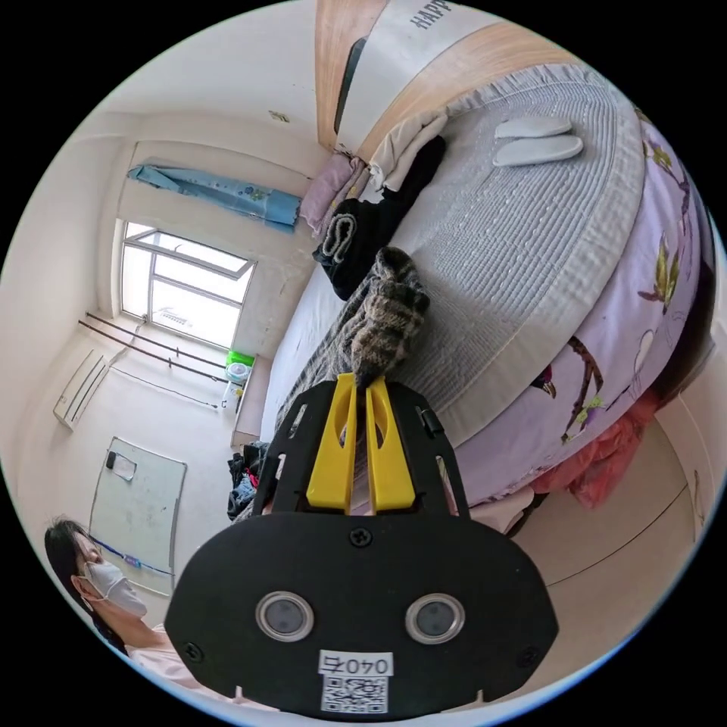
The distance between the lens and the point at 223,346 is 2.62 m.
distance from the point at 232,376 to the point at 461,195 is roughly 2.69 m
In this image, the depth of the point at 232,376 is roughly 2.27 m.
